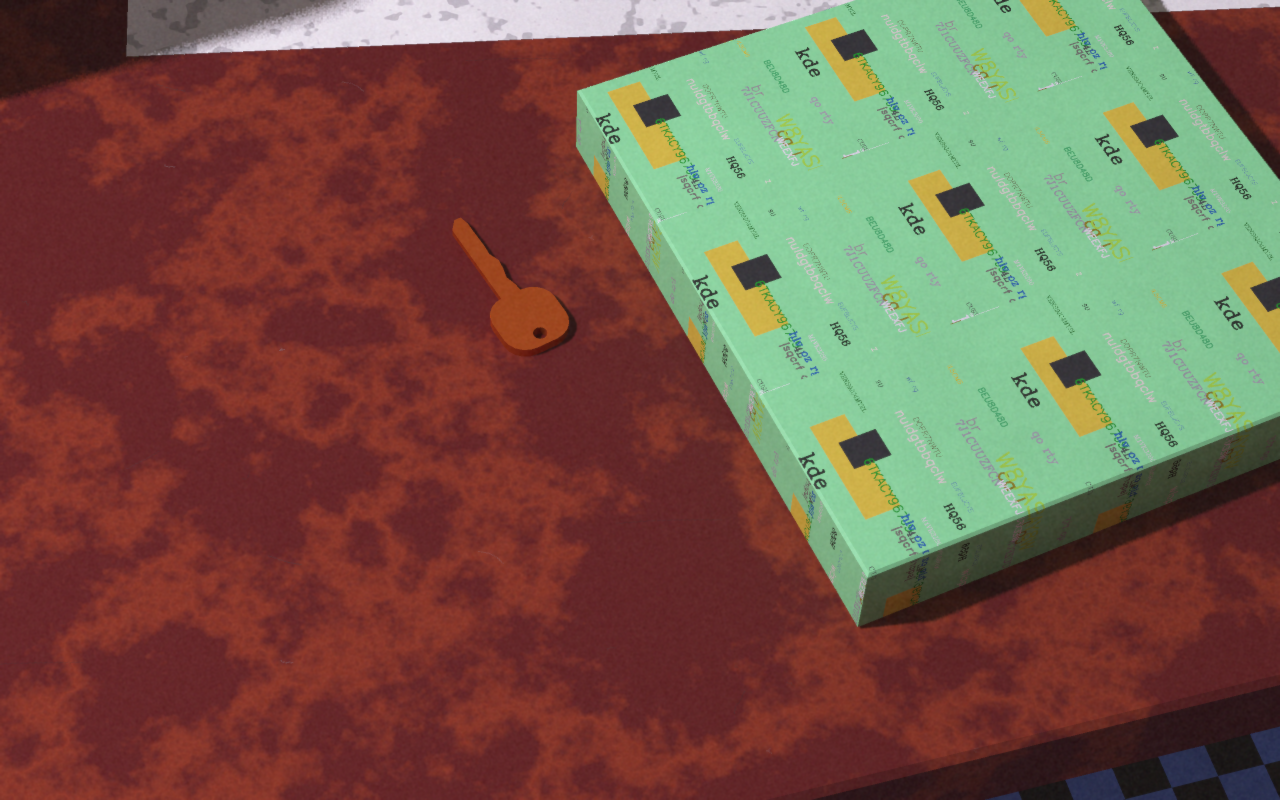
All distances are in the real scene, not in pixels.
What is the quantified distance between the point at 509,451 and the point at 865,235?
4.52 inches

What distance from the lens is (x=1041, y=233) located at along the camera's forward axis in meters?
0.733

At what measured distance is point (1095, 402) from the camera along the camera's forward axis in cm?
70.1

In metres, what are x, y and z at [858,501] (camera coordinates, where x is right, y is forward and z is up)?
(0.056, 0.680, -0.026)

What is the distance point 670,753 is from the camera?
0.666 metres

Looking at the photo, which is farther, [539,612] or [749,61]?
[749,61]

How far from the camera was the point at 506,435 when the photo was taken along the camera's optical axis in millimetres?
720

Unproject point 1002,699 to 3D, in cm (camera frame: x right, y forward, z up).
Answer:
(9.3, 67.8, -7.7)

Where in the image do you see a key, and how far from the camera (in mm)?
(515,303), 742 mm

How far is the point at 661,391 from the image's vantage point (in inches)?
28.76

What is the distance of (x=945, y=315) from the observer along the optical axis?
71.6cm

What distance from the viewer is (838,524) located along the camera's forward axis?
2.219 feet

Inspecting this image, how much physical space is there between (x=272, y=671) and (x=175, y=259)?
13.8cm

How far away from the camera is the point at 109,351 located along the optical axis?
28.83 inches

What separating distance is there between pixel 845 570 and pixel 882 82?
6.26 inches

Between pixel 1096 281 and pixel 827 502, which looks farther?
pixel 1096 281

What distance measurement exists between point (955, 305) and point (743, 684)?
0.121 m
